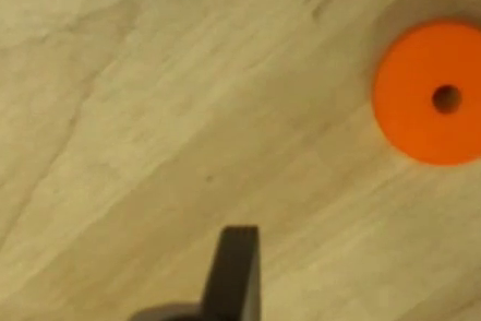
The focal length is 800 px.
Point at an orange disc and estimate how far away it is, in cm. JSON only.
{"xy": [446, 62], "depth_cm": 19.4}
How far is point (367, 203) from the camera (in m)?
0.218
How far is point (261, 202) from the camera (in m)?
0.221
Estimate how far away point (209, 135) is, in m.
0.217
